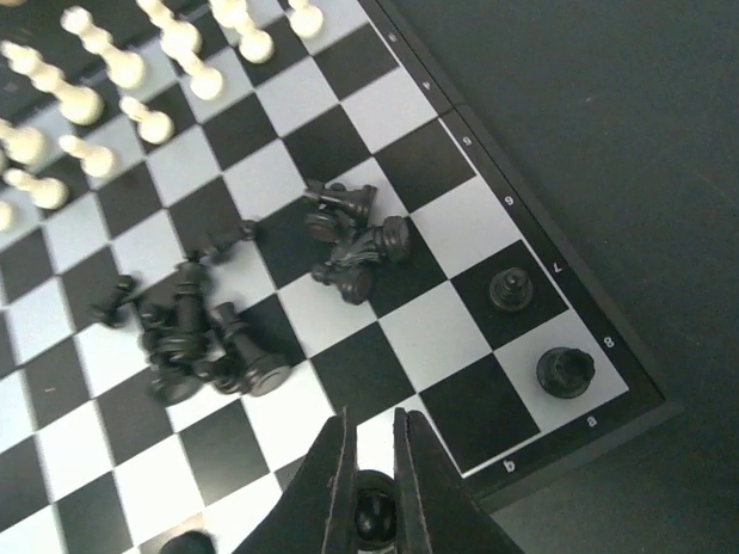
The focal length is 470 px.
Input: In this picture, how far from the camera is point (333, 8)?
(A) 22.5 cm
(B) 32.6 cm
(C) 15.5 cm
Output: A
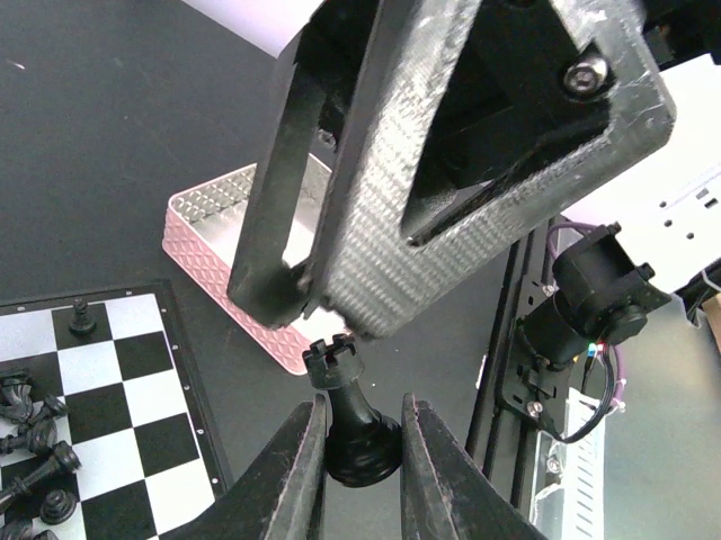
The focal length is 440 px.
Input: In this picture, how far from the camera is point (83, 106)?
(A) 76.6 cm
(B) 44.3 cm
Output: B
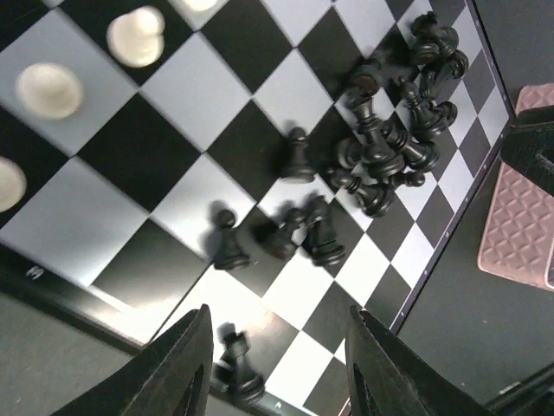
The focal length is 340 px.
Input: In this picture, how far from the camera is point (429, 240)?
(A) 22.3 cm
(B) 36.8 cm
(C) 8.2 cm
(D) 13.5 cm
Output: A
